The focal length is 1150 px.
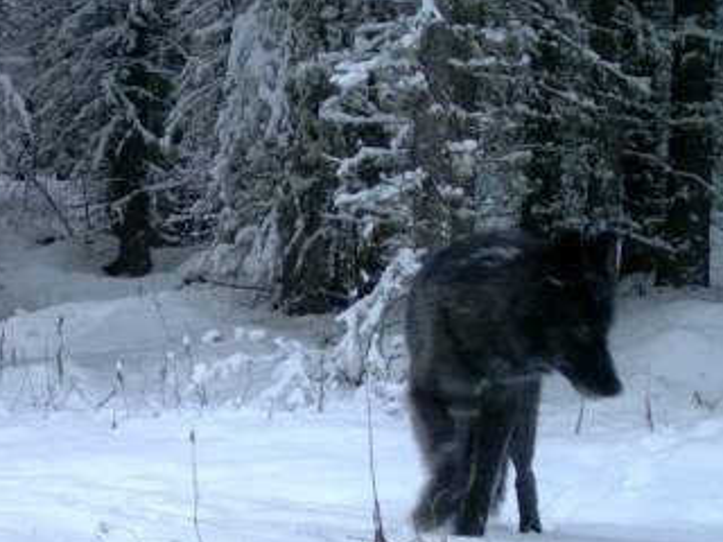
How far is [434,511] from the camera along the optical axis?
5.28 m

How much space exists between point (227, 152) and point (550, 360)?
10.2 metres

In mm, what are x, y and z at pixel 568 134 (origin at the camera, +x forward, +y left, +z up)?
(15295, -2639, 1744)

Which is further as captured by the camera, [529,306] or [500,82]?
[500,82]

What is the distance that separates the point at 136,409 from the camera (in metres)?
9.39

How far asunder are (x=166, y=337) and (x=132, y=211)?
8.22m

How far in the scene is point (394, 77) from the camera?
10.5 metres

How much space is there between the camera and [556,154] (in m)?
15.1

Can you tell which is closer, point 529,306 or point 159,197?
point 529,306

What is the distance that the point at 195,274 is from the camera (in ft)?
58.9

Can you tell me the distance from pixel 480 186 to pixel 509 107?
2.11 metres

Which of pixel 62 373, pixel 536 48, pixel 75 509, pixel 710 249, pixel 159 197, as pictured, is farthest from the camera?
pixel 159 197

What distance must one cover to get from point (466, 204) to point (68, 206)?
14.5m

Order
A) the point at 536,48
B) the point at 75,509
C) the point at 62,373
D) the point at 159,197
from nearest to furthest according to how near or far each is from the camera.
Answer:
the point at 75,509 → the point at 62,373 → the point at 536,48 → the point at 159,197

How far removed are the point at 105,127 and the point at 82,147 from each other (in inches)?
48.4

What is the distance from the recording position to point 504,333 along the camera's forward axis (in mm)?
5249

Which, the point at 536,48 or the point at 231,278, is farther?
the point at 231,278

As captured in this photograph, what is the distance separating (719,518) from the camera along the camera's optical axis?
532 cm

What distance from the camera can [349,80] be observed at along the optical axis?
9863 mm

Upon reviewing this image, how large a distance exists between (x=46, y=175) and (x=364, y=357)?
575 inches

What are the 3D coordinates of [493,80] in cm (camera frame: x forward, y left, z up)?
(1129, -124, 181)

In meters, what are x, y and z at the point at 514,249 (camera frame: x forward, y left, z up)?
(5.43, -0.70, 0.10)

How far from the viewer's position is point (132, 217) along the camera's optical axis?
2205 cm
